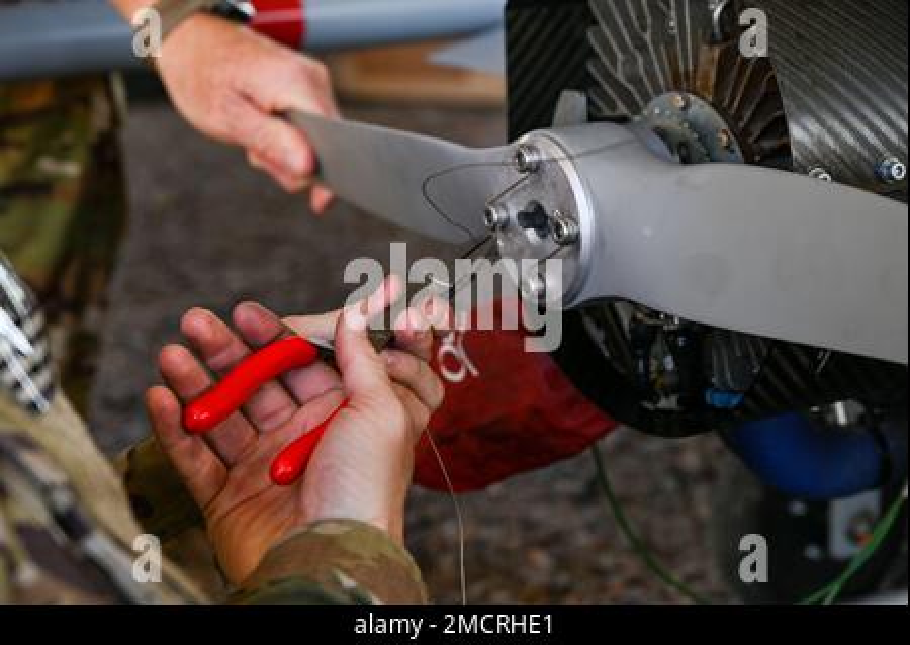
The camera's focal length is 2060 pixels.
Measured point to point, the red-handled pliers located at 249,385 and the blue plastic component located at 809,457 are 49 cm apart.
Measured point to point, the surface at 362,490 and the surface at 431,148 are 23 cm apart.
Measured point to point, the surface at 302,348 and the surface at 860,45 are 30 cm apart.
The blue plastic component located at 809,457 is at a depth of 128 cm.
